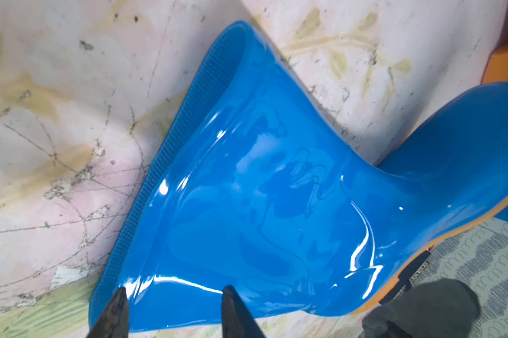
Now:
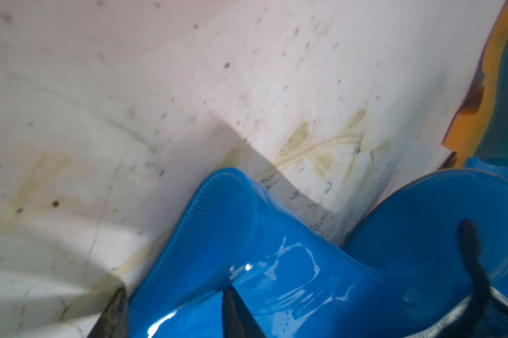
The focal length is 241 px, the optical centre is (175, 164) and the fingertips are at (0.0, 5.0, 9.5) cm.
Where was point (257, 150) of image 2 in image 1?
[276, 24]
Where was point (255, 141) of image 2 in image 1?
[274, 14]
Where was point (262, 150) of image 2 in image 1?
[280, 25]
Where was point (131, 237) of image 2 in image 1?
[180, 73]
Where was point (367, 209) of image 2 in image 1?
[390, 143]
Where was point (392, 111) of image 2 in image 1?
[407, 25]
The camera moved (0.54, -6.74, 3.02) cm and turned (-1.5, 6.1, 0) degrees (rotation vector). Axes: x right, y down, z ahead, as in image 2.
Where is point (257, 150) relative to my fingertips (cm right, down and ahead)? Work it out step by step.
Match in image 1: (276, 24)
Lens distortion: small
Corrected for the turn = (276, 24) rotated by (1.5, -6.1, 0) degrees = (248, 21)
Parallax in y = 21 - 150 = -129 px
Pixels from centre = 21 - 164 = -143 px
Depth = (focal length * move down - pixels from centre * move ahead) / parallax = (241 * (-6.74) - (-143) * 3.02) / (-129) = (-1624.34 - (-431.86)) / (-129) = -1192.48 / (-129) = 9.2 cm
Right of the camera = (x - centre x) * depth / focal length = (257 - 175) * 9.2 / 241 = 3.1 cm
Down from the camera = (y - centre y) * depth / focal length = (150 - 164) * 9.2 / 241 = -0.5 cm
From the fingertips = (right, down, depth) - fingertips = (3.1, -0.5, 9.2) - (0.0, 5.0, 9.5) = (3.1, -5.5, -0.3) cm
Would the fingertips close on that exact spot? no
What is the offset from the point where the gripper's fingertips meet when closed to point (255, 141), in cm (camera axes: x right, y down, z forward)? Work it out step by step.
Match in image 1: (274, 14)
Lens distortion: small
Corrected for the turn = (274, 14) rotated by (1.5, -6.1, 0) degrees = (247, 11)
Parallax in y = 11 - 141 = -130 px
Pixels from centre = 11 - 164 = -153 px
Depth = (focal length * move down - pixels from centre * move ahead) / parallax = (241 * (-6.74) - (-153) * 3.02) / (-130) = (-1624.34 - (-462.06)) / (-130) = -1162.28 / (-130) = 8.9 cm
Right of the camera = (x - centre x) * depth / focal length = (255 - 175) * 8.9 / 241 = 3.0 cm
Down from the camera = (y - centre y) * depth / focal length = (141 - 164) * 8.9 / 241 = -0.8 cm
From the fingertips = (right, down, depth) - fingertips = (3.0, -0.8, 8.9) - (0.0, 5.0, 9.5) = (3.0, -5.8, -0.6) cm
Would the fingertips close on that exact spot? no
